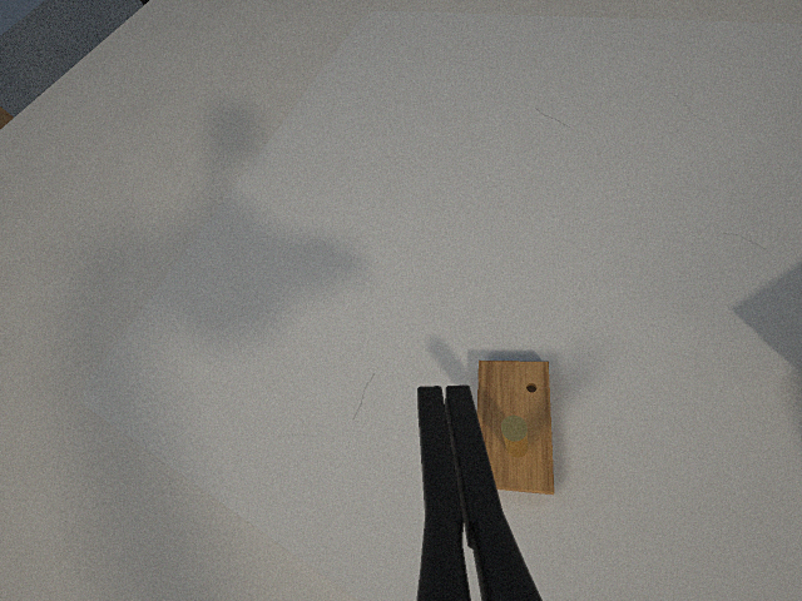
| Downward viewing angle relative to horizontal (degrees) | 58° |
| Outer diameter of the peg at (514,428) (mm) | 10 mm |
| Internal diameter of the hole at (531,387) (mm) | 5 mm |
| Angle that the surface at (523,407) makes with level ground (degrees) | 0° |
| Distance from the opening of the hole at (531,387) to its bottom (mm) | 4 mm |
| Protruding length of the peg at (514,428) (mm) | 41 mm |
